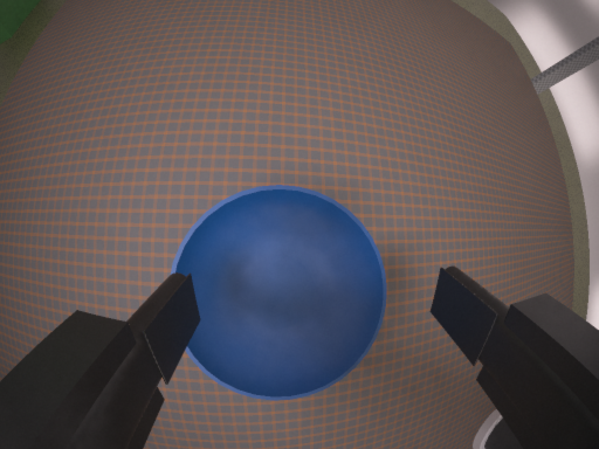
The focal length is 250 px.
Q: Point (427, 25) is further than point (249, 170) by how much in centimeters? Just the number.
A: 10.5
Q: What's the distance between the bowl seen at (282, 291) and point (297, 377) in centimeters? Just the number.
A: 6.8
Q: So how far is point (427, 25) from point (238, 115) in centimeters? Just the number.
A: 40.7
Q: Of the two, point (297, 377) and point (238, 115), which is closest to the camera?
A: point (297, 377)
Q: Let me know the depth of the bowl seen at (282, 291). Answer in centimeters. Just the number.
A: 18.7
